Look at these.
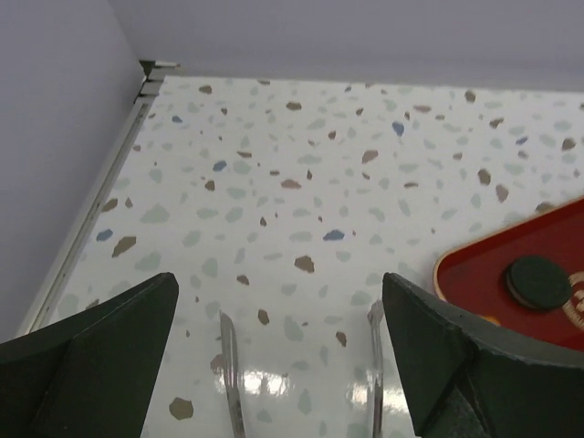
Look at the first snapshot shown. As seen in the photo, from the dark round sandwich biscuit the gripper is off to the left.
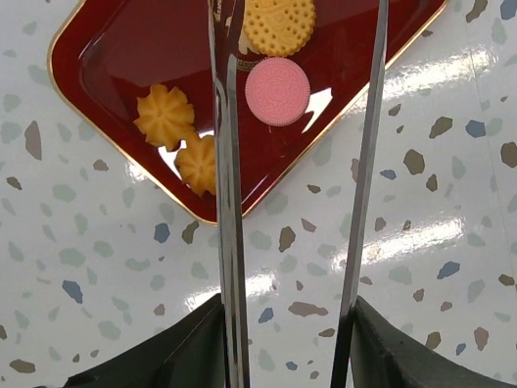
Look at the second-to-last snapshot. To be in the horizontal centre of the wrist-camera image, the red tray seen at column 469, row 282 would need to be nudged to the left.
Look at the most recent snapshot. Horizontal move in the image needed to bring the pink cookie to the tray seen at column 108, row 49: left.
